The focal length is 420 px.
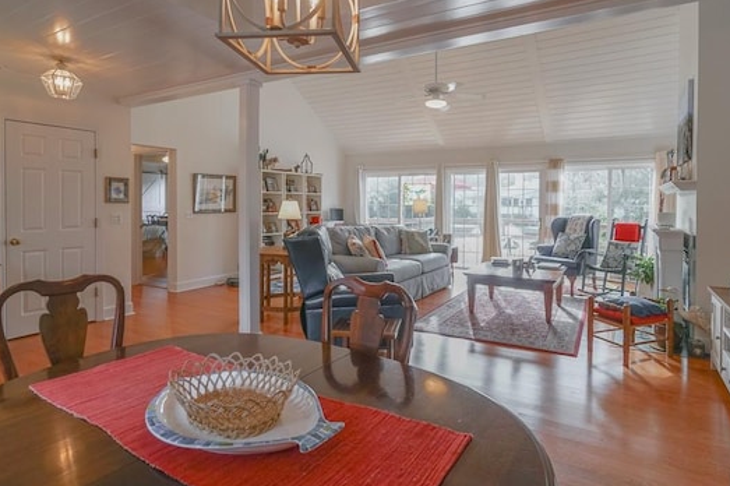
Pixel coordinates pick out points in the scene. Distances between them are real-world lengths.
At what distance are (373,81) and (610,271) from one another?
4.52 metres

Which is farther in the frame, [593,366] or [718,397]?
[593,366]

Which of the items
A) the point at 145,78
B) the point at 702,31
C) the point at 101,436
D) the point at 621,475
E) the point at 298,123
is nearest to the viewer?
the point at 101,436

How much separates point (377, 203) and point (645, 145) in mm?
5044

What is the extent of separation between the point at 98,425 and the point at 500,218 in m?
7.47

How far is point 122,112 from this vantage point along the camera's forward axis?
460 centimetres

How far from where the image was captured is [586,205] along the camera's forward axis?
23.3ft

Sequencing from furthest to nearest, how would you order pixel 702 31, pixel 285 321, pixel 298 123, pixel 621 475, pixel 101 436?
pixel 298 123, pixel 285 321, pixel 702 31, pixel 621 475, pixel 101 436

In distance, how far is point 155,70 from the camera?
3.51 m

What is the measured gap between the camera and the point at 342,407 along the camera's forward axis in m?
1.09

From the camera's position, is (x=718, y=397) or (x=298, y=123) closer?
(x=718, y=397)

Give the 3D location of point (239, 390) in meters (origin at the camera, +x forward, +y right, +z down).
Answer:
(1.09, -0.31, 0.36)

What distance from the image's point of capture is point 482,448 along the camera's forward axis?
91 cm

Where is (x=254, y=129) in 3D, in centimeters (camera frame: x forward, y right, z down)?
(357, -92, -96)

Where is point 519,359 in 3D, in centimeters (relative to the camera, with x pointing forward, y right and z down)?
(331, 123, 92)

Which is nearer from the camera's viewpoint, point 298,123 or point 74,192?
point 74,192

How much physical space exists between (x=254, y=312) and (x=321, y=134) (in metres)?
5.60

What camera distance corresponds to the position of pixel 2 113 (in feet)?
12.4

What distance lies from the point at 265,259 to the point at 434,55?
3684mm

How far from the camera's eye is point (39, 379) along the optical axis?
4.28 feet

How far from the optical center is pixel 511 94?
6.21 m

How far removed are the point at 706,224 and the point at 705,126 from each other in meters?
0.77

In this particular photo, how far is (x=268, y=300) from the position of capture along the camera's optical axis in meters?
4.90
